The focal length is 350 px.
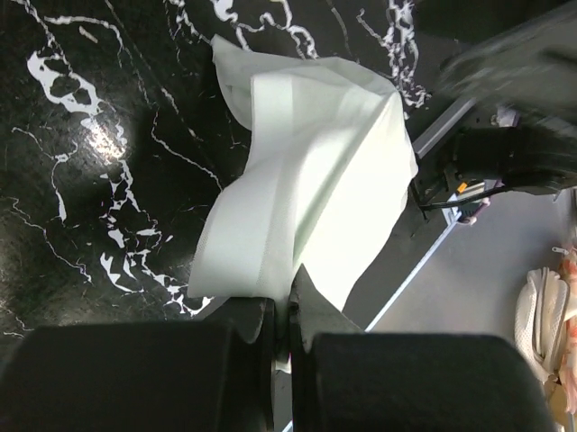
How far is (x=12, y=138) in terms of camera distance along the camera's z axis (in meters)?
0.201

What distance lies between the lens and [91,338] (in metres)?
0.033

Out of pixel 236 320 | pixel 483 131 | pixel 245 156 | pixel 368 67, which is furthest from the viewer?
pixel 483 131

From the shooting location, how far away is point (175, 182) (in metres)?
0.258

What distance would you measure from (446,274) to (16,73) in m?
0.491

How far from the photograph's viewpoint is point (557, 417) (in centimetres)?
75.5

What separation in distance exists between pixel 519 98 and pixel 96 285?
262 mm

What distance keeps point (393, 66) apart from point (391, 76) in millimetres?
11

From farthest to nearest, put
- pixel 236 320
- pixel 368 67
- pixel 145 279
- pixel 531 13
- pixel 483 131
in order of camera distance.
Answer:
pixel 483 131, pixel 368 67, pixel 145 279, pixel 531 13, pixel 236 320

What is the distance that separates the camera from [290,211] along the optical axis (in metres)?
0.104

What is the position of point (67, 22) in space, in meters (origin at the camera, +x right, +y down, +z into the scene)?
(-0.133, -0.118, 0.208)

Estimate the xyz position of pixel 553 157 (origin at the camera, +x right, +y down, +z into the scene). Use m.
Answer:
(0.256, -0.060, 0.338)

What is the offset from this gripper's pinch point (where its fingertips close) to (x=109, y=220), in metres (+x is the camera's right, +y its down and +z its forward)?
(-0.120, -0.019, 0.087)

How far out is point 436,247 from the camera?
45.8 centimetres

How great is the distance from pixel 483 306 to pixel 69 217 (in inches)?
22.65

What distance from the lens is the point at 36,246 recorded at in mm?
214

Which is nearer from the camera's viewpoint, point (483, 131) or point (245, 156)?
point (245, 156)

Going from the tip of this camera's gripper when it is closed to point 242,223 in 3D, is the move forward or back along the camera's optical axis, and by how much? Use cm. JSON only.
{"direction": "back", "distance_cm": 4.8}

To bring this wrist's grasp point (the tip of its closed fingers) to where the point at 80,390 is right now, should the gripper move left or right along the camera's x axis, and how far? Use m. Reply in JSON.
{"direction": "left", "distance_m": 0.016}

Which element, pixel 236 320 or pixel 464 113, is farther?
pixel 464 113

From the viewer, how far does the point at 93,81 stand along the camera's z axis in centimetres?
22.0

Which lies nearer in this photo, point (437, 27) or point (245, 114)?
point (437, 27)

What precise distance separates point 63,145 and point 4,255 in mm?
74

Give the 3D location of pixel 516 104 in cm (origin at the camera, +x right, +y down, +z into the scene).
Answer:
(9.3, -4.7, 14.3)

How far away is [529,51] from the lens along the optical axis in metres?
0.130

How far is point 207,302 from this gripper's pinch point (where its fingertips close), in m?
0.159
